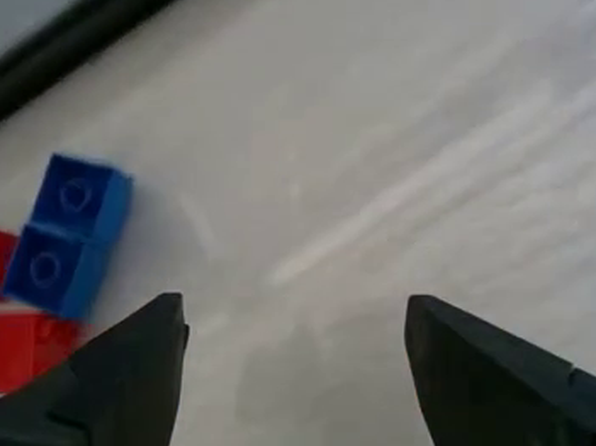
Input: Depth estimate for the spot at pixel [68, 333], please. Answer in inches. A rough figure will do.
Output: 9 inches
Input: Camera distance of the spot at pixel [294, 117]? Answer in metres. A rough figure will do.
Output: 0.24 metres
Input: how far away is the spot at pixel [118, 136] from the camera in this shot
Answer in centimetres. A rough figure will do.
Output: 25 centimetres
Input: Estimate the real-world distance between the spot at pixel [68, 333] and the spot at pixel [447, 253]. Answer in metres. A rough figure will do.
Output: 0.16 metres
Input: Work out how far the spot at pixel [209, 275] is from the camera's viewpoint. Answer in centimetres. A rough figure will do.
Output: 23 centimetres
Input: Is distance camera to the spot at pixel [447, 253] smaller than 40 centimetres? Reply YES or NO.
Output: YES
